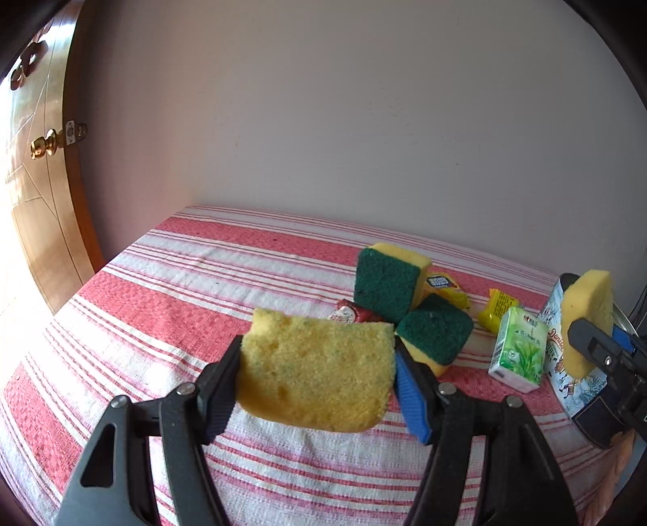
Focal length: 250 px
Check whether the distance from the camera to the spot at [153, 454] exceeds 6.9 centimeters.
Yes.
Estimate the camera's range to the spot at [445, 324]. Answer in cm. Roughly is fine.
Depth: 18 centimeters.
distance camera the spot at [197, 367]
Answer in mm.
Estimated at 161 millimeters.
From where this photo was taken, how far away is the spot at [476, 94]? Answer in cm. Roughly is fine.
The spot at [476, 94] sits about 24 centimeters away.
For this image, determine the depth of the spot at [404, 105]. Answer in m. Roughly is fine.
Its depth is about 0.29 meters.
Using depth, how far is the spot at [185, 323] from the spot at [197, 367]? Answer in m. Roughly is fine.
Straight line: 0.05 meters.
